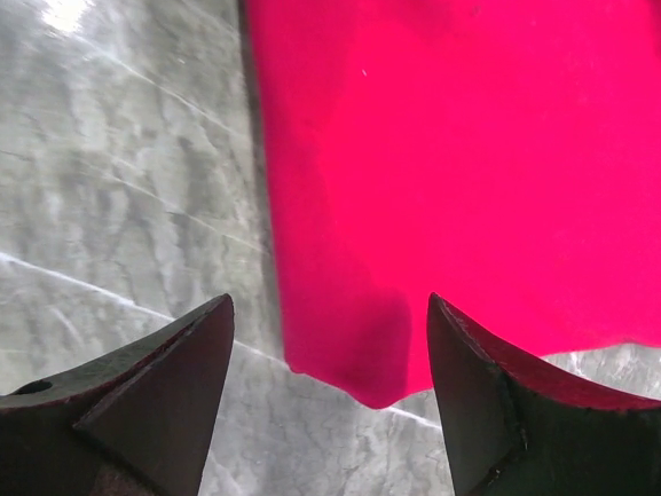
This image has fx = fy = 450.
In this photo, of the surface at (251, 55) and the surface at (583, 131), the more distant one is the surface at (583, 131).
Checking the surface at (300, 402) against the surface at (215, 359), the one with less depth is the surface at (215, 359).
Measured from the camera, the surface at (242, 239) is 17.7cm away.
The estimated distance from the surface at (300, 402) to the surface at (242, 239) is 7.9cm.
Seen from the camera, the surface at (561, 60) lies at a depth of 17.9cm.
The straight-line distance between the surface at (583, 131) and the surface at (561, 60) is 3.2cm.
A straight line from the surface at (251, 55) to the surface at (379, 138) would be 5.5cm long.
